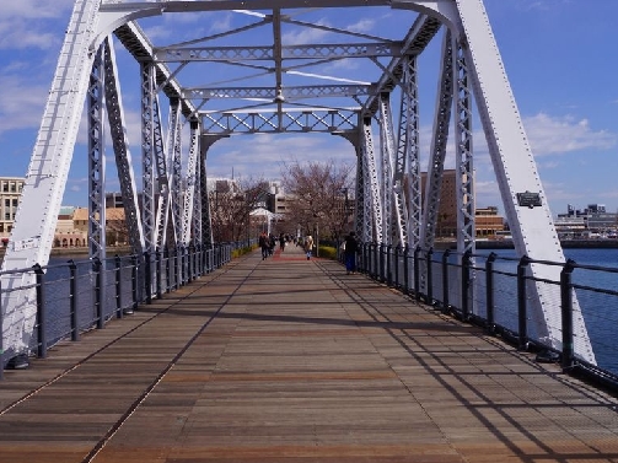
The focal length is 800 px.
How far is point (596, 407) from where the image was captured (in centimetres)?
625

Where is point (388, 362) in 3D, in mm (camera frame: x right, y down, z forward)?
(818, 1352, 8347)

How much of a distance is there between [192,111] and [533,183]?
61.7ft

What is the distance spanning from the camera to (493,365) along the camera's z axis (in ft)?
26.6

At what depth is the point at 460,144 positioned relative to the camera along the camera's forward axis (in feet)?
44.8

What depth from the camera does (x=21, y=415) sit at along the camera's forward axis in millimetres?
6050

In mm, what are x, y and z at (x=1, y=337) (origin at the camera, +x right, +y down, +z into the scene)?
(-3005, 1035, 7714)

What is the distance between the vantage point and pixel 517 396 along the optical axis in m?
6.64

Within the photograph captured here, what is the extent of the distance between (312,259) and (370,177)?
1363 centimetres

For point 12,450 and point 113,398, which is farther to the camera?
point 113,398

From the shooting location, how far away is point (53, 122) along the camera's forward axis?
11.3m

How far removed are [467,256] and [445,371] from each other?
4169mm

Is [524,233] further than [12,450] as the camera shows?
Yes

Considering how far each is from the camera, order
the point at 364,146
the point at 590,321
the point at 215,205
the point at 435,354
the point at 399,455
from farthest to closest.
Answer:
the point at 215,205 → the point at 364,146 → the point at 590,321 → the point at 435,354 → the point at 399,455

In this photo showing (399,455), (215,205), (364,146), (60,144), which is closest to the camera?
(399,455)

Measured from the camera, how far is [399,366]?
8.11m

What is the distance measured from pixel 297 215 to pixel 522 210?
5324 cm

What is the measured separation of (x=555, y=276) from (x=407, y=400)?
151 inches

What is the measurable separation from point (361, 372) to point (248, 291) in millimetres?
11037

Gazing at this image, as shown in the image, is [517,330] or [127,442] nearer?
[127,442]

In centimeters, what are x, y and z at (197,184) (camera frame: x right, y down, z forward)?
(-453, -189, 3220)

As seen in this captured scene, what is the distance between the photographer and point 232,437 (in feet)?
17.6

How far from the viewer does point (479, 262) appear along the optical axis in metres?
32.3
